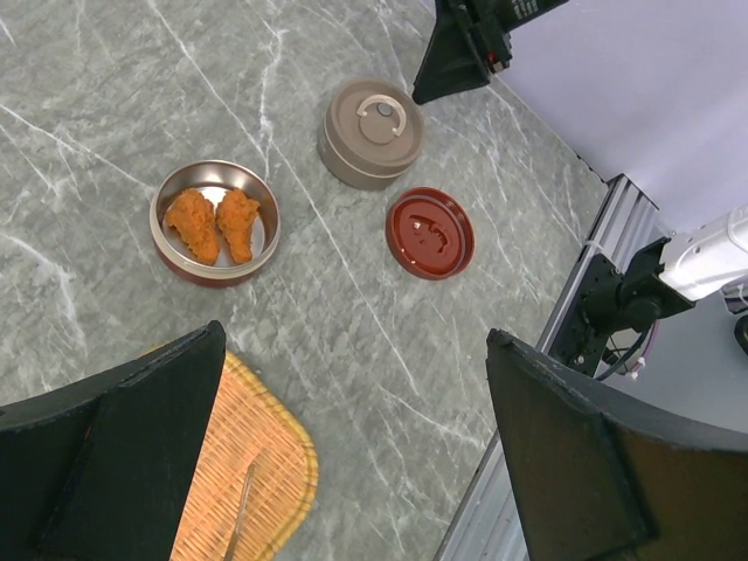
Input: Measure the sideways offset of the red lid from the jaws.
A) 0.072 m right B) 0.072 m left
Output: A
Input: After going 0.69 m forward, am I still short of the red lid?
A) No B) Yes
Output: A
Input: The orange-yellow woven tray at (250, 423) is on the left or the right of the end effector?
A) right B) left
Output: B
Input: Work out how far the gripper fingertips are from the round container at (369, 140).
A) 0.393 m B) 0.812 m
Output: A
